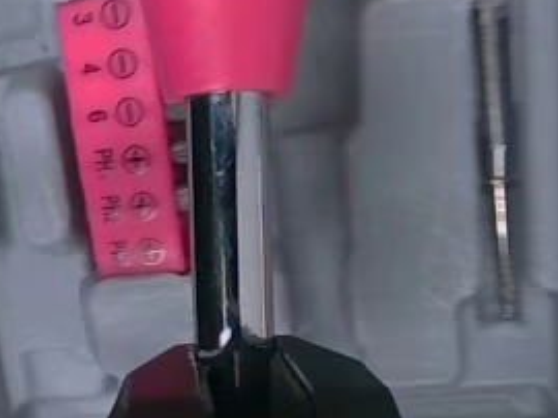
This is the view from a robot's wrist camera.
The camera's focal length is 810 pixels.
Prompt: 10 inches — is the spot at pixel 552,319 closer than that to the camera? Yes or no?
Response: yes

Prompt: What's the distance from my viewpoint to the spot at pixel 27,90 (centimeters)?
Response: 14 centimeters

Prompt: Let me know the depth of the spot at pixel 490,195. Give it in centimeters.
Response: 13 centimeters

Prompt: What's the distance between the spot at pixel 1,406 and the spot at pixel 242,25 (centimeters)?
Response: 9 centimeters

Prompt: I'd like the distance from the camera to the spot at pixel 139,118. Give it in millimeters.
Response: 133 millimeters

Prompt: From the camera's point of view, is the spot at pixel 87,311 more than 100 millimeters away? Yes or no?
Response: yes

